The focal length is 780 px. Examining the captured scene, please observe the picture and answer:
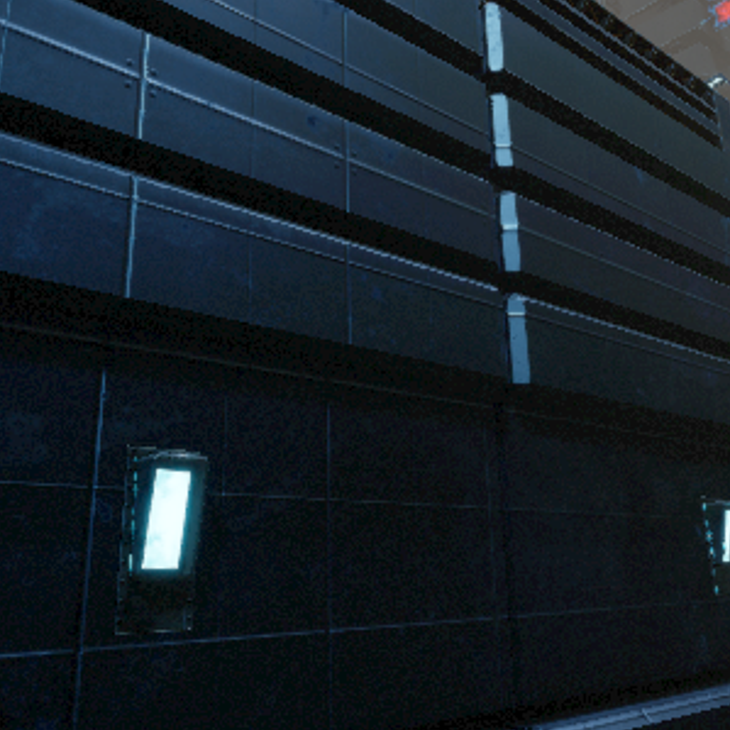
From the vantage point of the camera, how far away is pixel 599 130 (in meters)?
7.77

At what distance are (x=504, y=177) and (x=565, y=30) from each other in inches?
114

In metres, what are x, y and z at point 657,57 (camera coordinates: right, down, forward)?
(3.79, -4.03, 10.06)

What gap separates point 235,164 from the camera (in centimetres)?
459

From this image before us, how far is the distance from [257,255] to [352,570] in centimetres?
201

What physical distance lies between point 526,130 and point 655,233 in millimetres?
2101

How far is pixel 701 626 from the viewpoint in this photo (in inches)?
294

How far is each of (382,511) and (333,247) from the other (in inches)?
68.3

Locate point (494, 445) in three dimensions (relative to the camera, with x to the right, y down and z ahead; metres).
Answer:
(0.97, 0.59, 6.02)

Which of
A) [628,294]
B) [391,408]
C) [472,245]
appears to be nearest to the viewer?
[391,408]

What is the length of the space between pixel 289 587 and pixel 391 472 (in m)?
1.09

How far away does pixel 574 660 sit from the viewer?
615 cm

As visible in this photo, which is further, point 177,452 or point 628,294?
point 628,294

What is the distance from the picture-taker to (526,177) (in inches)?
264

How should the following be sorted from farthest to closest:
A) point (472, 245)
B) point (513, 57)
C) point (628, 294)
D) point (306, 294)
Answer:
1. point (628, 294)
2. point (513, 57)
3. point (472, 245)
4. point (306, 294)

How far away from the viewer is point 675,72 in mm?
10219

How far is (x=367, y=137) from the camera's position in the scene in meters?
5.42

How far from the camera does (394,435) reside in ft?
17.5

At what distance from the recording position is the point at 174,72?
14.5ft

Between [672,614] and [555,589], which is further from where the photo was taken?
[672,614]

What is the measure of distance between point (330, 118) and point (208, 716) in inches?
145

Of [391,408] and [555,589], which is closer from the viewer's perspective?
[391,408]

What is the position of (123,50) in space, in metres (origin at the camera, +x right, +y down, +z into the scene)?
(-1.36, -1.77, 4.22)
